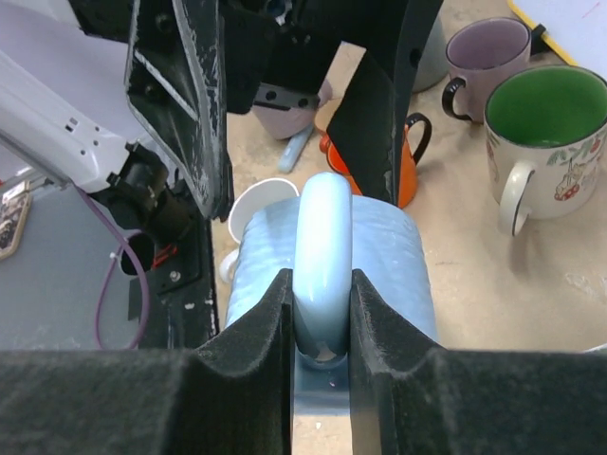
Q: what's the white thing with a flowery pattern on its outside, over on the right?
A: a mug
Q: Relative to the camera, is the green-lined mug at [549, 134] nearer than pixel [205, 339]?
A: yes
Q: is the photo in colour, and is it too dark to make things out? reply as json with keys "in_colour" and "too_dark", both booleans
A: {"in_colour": true, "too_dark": false}
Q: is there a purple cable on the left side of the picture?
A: yes, there is
